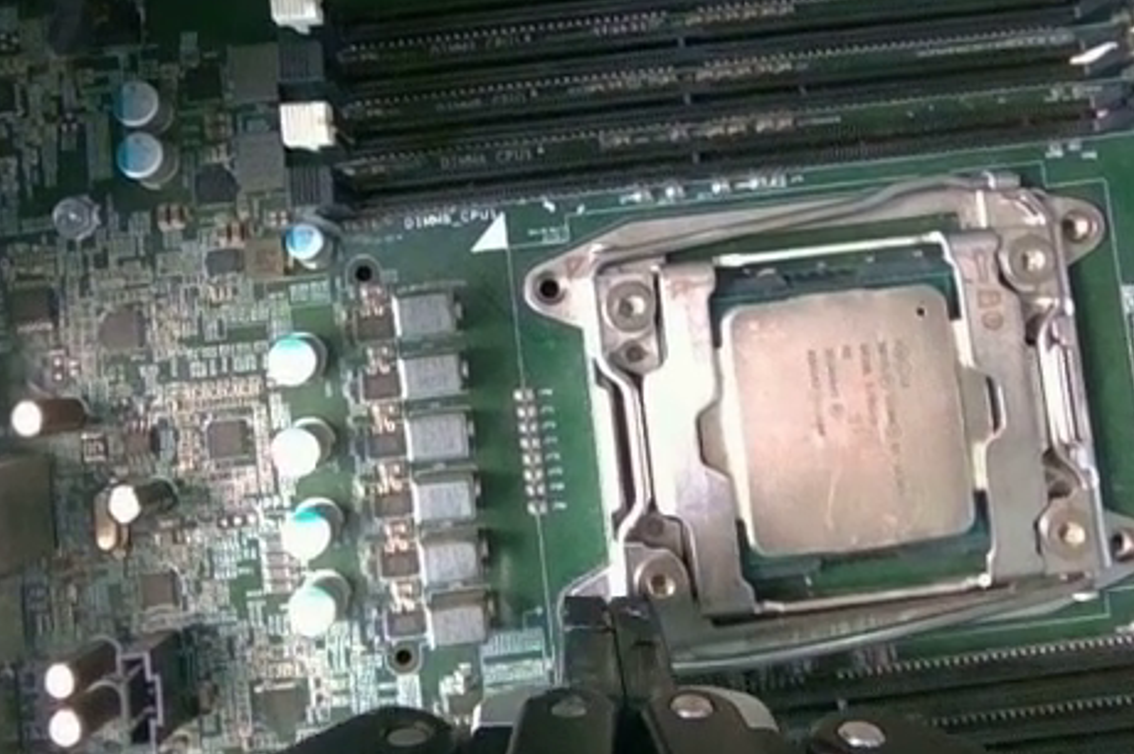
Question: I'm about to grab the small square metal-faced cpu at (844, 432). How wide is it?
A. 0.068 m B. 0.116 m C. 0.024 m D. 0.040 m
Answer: D. 0.040 m

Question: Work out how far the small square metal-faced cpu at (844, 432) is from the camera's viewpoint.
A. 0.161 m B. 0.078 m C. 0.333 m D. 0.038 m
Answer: A. 0.161 m

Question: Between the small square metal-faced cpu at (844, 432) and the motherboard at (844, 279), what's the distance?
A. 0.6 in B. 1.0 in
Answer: B. 1.0 in

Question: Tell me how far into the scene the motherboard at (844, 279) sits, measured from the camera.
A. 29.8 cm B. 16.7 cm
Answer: B. 16.7 cm

